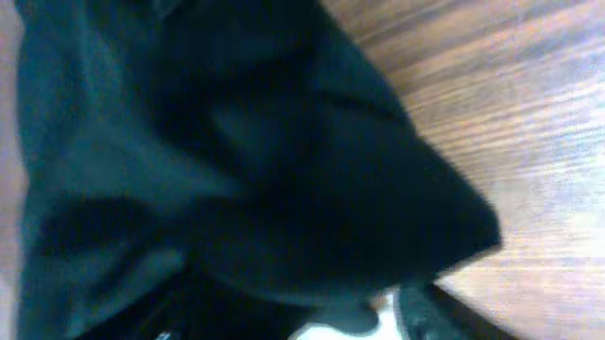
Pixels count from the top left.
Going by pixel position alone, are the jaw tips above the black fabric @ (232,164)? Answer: no
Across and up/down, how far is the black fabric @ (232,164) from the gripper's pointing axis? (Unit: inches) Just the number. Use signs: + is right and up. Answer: [-1.1, 0.8]
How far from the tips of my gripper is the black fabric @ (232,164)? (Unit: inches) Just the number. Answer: 2.1
